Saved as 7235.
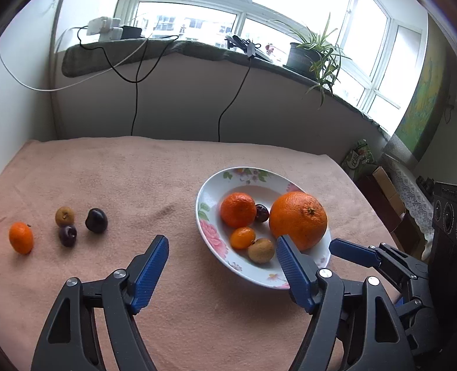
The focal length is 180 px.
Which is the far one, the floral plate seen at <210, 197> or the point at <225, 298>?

The floral plate seen at <210, 197>

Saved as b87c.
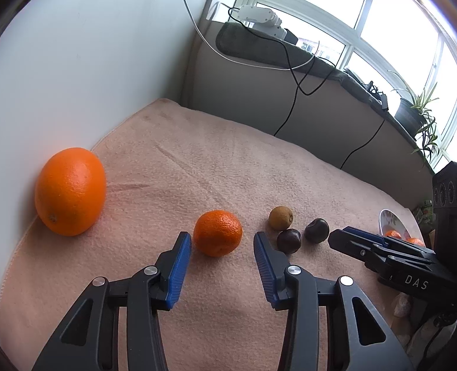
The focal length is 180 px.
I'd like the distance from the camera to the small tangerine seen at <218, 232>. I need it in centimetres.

12.0cm

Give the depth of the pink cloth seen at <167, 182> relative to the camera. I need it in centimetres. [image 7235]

24.3cm

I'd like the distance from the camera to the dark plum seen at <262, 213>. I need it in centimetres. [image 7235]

21.8cm

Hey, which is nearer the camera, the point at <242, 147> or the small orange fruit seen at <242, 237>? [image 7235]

The small orange fruit seen at <242, 237>

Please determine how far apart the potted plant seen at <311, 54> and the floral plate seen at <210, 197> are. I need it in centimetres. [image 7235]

53.6cm

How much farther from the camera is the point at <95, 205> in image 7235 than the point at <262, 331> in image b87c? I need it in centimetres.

7.8cm

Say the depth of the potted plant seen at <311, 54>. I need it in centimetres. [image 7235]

40.0cm

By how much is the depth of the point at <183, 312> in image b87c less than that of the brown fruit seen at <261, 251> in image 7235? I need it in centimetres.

7.4cm

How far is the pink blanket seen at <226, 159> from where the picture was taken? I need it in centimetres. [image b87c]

22.7cm

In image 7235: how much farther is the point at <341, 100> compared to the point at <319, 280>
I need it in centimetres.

46.2cm

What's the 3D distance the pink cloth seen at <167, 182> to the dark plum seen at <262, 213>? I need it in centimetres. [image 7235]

13.4cm

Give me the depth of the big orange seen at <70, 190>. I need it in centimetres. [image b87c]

8.4cm

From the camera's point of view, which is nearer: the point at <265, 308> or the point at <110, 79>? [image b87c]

The point at <265, 308>

